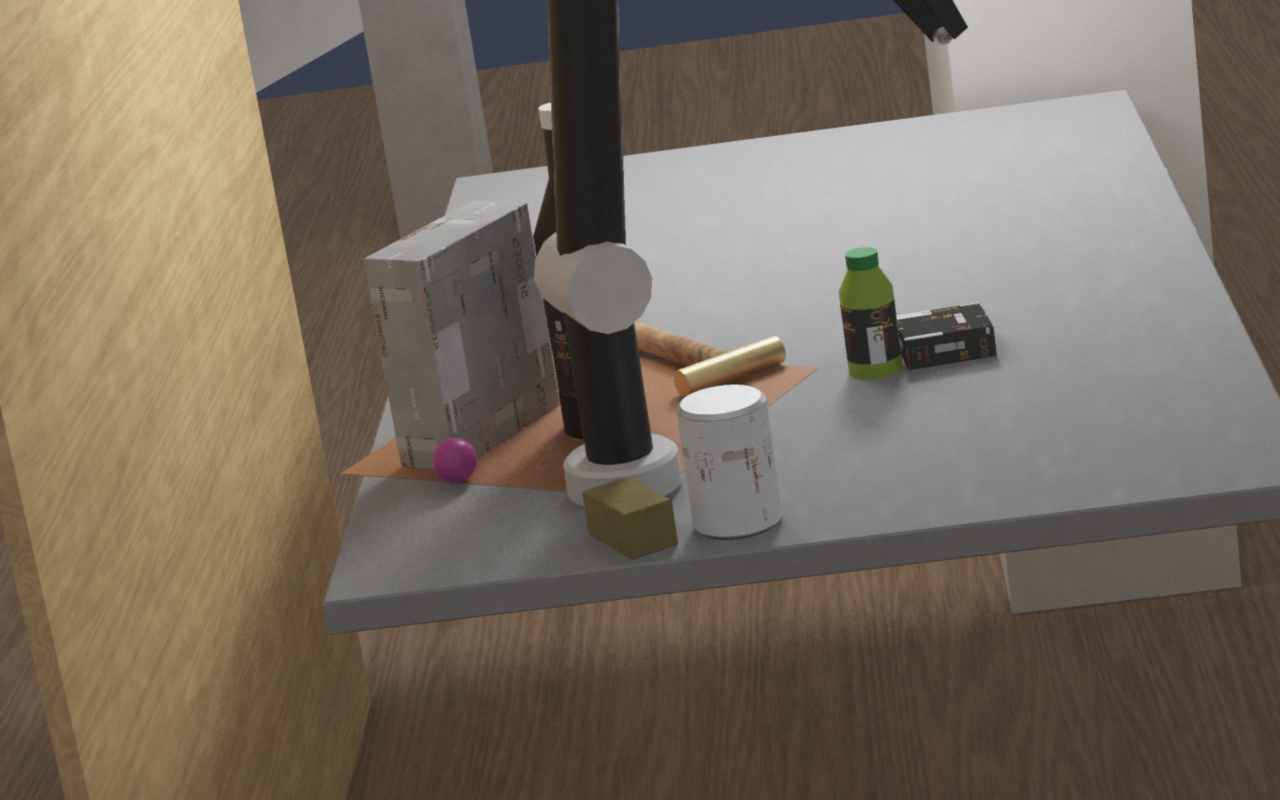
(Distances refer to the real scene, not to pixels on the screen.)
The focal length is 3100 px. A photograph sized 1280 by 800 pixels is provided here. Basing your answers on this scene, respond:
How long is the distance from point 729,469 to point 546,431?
14.60 inches

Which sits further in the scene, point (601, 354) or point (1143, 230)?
point (1143, 230)

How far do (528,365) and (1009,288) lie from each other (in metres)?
0.505

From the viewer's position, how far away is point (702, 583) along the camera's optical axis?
250.4 centimetres

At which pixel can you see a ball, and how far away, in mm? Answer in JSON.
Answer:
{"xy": [454, 460], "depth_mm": 2713}

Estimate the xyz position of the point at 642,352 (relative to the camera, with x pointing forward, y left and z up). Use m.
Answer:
(3.006, -0.002, 0.046)

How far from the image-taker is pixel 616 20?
2.527 meters

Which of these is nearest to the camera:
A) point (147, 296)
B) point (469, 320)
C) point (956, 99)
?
point (469, 320)

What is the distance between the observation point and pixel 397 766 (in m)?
3.788

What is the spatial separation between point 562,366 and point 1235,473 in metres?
0.624

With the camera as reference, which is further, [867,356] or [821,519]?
[867,356]

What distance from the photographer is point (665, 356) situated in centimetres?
295.8

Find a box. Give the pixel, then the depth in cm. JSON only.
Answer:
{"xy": [462, 330], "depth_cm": 275.8}

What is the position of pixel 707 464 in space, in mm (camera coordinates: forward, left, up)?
(2499, -54, -52)

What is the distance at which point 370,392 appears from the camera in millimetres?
5161

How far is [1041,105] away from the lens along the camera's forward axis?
3658 millimetres

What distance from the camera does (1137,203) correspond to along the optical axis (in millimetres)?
3234

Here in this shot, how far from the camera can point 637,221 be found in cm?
344.0

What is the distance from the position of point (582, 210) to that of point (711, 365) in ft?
1.165
